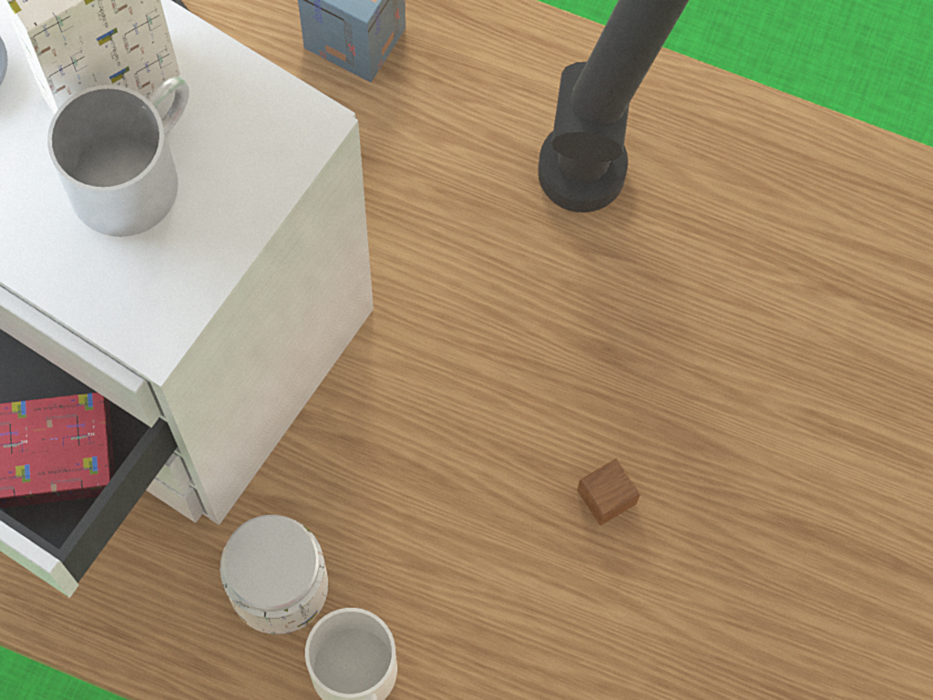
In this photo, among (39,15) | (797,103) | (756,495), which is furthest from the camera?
(797,103)

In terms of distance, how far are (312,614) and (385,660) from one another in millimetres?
76

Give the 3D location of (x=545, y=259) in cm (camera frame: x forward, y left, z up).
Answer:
(192.0, -7.4, 8.5)

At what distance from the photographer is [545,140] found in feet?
6.309

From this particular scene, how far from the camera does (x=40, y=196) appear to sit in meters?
1.485

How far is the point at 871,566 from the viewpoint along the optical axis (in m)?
1.832

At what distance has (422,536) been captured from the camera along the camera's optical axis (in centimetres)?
183.4

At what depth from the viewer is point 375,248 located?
1921mm

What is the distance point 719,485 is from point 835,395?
140 millimetres

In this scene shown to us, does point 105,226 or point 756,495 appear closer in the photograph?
point 105,226

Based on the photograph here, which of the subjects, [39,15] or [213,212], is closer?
[39,15]

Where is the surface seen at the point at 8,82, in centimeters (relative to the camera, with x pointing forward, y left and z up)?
(151.3, 33.8, 19.7)

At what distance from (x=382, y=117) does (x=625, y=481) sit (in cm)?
43.2

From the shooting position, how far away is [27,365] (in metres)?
1.653

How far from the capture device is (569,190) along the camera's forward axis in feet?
6.248

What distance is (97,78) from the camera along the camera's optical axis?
1.450m

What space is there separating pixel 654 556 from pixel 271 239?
1.765 ft

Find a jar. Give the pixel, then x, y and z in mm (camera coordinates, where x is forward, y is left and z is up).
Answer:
[274,574], at (1717, 160, -188)
